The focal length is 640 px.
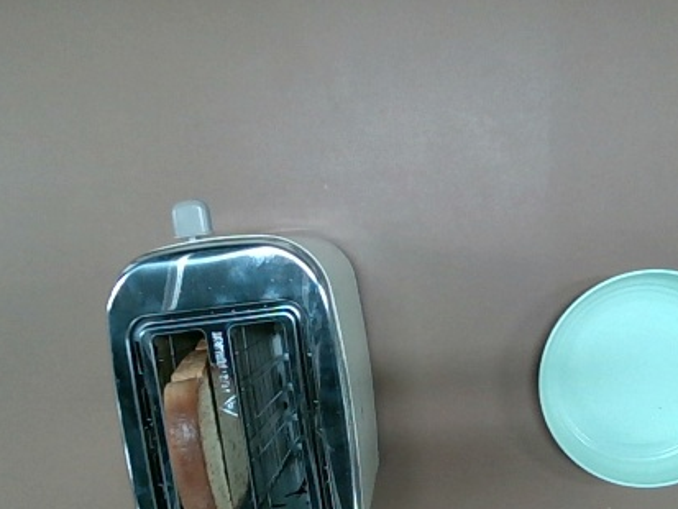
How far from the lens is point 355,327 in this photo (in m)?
0.52

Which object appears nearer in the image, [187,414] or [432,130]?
[187,414]

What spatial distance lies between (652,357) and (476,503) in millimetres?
213

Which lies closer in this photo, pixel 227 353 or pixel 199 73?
pixel 227 353

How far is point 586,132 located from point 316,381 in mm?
338

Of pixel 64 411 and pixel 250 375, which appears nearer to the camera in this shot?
pixel 250 375

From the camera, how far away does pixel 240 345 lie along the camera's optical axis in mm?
429

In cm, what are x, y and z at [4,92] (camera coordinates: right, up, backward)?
(-30.5, 14.6, -62.2)

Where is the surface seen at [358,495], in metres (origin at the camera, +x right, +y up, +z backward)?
(0.013, -0.162, -0.416)

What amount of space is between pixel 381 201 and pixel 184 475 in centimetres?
30.3

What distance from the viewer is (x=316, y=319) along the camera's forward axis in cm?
40.8

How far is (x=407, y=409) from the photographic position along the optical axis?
0.59 m

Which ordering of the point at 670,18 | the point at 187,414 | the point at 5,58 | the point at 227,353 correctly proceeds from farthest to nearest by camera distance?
the point at 5,58, the point at 670,18, the point at 227,353, the point at 187,414

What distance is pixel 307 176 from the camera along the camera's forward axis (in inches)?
23.24

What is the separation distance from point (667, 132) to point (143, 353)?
1.544ft

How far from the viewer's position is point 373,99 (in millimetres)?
581

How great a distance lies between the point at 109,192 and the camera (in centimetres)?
61.3

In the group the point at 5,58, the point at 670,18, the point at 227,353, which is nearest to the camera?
the point at 227,353

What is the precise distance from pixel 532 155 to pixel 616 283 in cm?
13.6

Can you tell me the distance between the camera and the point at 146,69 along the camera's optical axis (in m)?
0.60

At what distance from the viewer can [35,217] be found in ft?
2.04

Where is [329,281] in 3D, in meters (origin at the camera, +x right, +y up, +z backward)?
(-0.006, -0.018, -0.412)

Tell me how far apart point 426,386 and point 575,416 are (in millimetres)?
140
